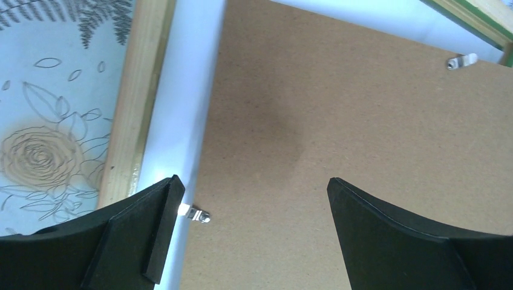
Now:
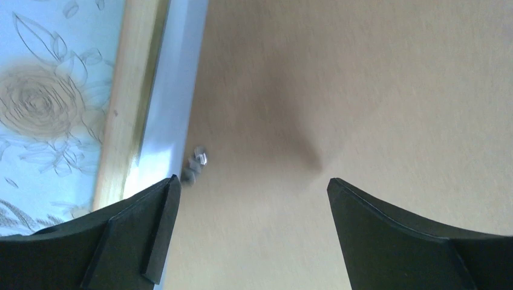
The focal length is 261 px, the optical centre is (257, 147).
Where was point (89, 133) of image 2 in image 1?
[86, 181]
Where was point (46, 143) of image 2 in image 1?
[46, 192]
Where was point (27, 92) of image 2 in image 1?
[30, 147]
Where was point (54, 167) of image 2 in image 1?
[52, 214]
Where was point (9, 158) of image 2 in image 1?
[10, 208]
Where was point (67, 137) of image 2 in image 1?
[66, 186]
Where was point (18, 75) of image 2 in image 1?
[23, 133]
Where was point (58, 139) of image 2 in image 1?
[57, 188]
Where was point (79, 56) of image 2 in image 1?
[80, 113]
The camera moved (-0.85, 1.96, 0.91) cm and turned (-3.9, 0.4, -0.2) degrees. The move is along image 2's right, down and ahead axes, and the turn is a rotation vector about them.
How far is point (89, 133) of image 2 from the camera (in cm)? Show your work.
Same point in image 1: (86, 181)
Lens distortion: small
Without the rotation = (86, 181) rotated by (3.9, -0.4, 0.2) degrees = (84, 163)
Shift in y = 163 − 133 = 30 px
Pixels from centre = 163 − 147 = 16 px
Depth = (focal length × move down − pixels from centre × move ahead) / shift = (261 × 1.96 − 16 × 0.91) / 30 = (511.56 − 14.56) / 30 = 497 / 30 = 16.6 cm
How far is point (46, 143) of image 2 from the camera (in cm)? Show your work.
Same point in image 1: (46, 192)
Lens distortion: small
Without the rotation = (46, 192) rotated by (3.9, -0.4, 0.2) degrees = (45, 173)
Shift in y = 173 − 143 = 30 px
Pixels from centre = 173 − 147 = 26 px
Depth = (focal length × move down − pixels from centre × move ahead) / shift = (261 × 1.96 − 26 × 0.91) / 30 = (511.56 − 23.66) / 30 = 487.9 / 30 = 16.3 cm
